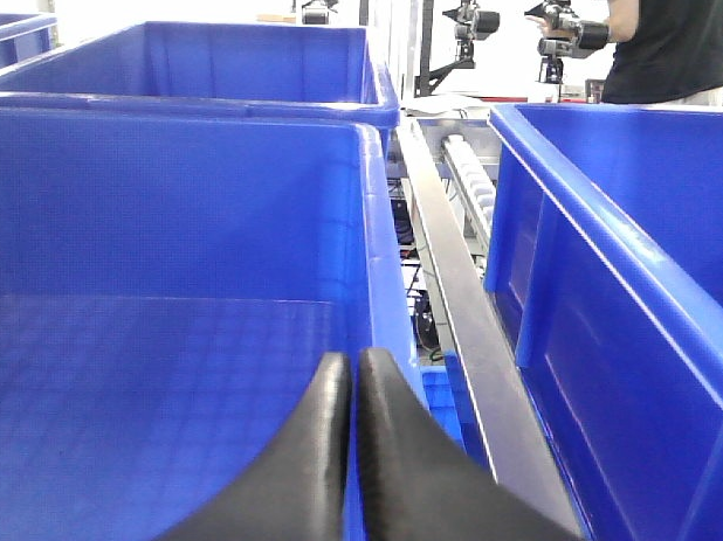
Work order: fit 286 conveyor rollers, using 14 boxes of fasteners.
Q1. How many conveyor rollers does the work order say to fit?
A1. 286 rollers

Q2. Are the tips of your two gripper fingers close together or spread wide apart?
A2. Close together

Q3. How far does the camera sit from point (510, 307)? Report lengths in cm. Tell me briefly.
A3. About 47.1 centimetres.

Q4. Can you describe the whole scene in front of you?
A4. I see several large blue bins on both sides of a long metal rail, with my dark gripper fingers at the bottom of the view. In the background there are some black-and-grey devices on mounts, and part of a person in a dark top is visible at the upper right.

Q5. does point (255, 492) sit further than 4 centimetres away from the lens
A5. Yes.

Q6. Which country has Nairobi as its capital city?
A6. Kenya

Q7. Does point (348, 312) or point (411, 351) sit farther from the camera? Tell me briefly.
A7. Probably point (348, 312).

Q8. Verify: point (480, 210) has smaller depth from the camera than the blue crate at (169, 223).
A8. No.

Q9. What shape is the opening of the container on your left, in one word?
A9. Rectangular

